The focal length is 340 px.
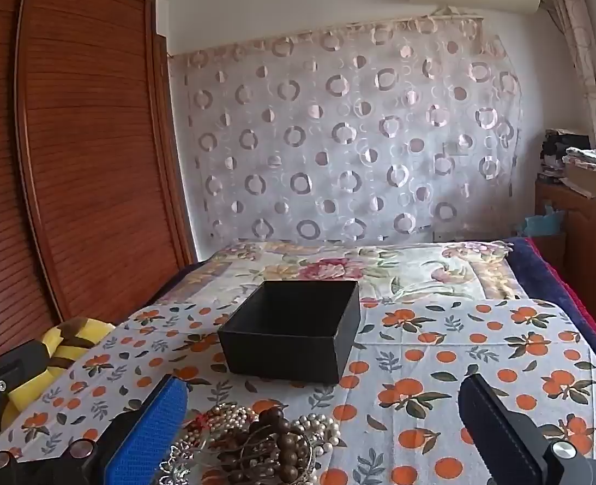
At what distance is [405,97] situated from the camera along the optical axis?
1926 millimetres

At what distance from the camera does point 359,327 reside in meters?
0.40

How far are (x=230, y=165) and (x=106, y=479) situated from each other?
2.39 metres

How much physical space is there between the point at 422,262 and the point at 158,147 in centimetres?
121.6

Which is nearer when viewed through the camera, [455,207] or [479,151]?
[479,151]

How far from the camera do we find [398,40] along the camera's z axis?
1.82 metres

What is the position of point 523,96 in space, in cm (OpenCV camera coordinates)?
(144.1, -102.5, 170.2)

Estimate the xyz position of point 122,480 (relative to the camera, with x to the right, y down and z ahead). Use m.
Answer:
(-0.045, 0.056, 0.059)

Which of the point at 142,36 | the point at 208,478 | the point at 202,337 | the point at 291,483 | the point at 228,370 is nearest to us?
the point at 291,483

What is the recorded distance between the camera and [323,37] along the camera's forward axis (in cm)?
193.4

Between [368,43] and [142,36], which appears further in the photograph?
[368,43]

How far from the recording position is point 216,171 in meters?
2.36

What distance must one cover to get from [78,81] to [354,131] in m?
1.64

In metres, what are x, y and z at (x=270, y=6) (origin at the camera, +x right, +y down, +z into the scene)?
(-0.229, -1.691, 1.965)

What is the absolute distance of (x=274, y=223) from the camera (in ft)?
7.80

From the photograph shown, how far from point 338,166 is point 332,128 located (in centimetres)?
25.9

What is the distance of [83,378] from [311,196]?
6.551 ft

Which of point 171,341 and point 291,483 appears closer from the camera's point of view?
point 291,483

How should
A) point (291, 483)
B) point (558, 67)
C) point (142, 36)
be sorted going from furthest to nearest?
point (558, 67) > point (142, 36) > point (291, 483)

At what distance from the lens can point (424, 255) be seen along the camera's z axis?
4.331ft

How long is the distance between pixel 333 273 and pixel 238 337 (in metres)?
0.99

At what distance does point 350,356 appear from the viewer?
13.76 inches

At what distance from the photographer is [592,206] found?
1186 millimetres
